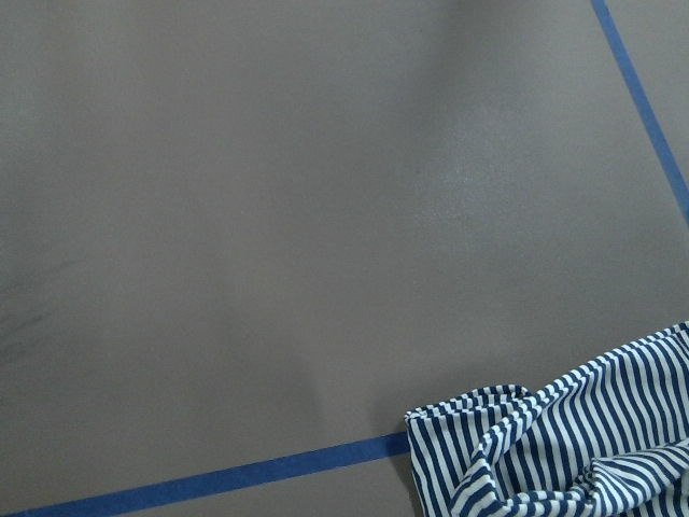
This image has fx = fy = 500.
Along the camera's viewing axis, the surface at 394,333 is 0.262 m out.
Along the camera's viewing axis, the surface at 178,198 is 0.277 m out.
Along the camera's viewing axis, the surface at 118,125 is 0.289 m out.
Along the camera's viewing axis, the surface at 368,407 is 0.250 m out.
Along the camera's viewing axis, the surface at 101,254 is 0.265 m out.
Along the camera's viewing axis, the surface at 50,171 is 0.278 m out.
